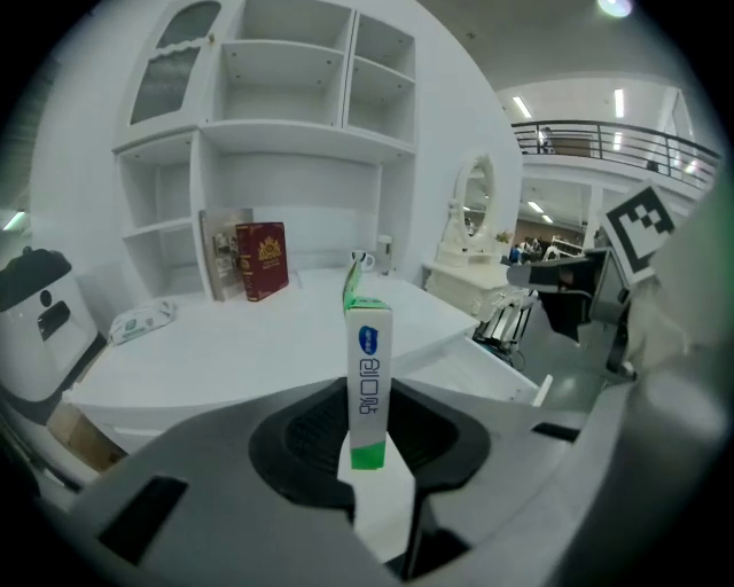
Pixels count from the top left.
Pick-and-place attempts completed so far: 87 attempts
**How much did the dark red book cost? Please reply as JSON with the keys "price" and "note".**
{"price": null, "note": "The photo doesn't show what the book cost, so I can't tell."}

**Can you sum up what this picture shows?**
A gripper holds a slim white and green box in front of a white desk with shelves, with books, a mug and a soft packet on it, inside a large indoor space.

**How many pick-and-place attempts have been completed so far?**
87 attempts

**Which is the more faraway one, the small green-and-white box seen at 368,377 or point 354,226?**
Point 354,226 sits farther back.

